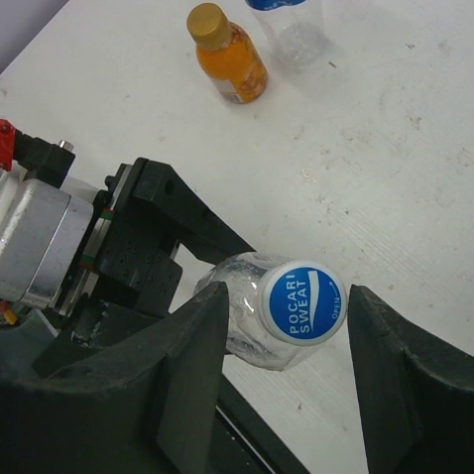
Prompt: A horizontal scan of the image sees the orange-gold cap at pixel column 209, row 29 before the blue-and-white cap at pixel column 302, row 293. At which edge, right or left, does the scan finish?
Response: right

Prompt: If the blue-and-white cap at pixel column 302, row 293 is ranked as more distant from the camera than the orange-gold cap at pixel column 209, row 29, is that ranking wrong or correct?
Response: wrong

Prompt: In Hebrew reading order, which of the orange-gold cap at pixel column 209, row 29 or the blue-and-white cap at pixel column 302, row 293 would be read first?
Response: the blue-and-white cap

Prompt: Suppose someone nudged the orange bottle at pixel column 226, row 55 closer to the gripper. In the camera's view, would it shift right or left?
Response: right

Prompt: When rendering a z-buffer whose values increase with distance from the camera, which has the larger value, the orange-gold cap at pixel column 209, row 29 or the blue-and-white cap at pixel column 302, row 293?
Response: the orange-gold cap

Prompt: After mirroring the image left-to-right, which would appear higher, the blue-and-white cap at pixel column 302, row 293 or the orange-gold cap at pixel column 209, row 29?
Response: the orange-gold cap

